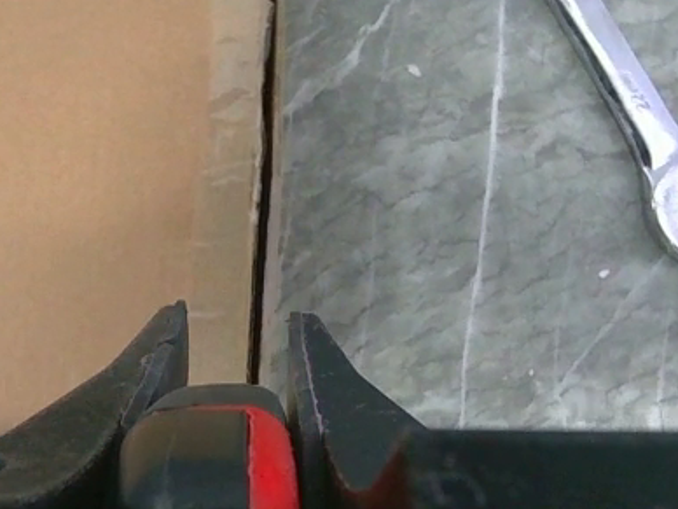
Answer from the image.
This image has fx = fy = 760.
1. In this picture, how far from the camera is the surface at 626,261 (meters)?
Approx. 0.304 m.
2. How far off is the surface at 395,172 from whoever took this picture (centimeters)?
Approx. 29.8 cm.
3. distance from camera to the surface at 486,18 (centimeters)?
Approx. 31.1 cm.
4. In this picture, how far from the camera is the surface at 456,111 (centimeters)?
Approx. 30.4 cm.
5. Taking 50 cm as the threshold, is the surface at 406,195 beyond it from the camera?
No.
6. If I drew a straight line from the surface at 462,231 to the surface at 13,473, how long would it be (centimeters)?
Approx. 24.3 cm.
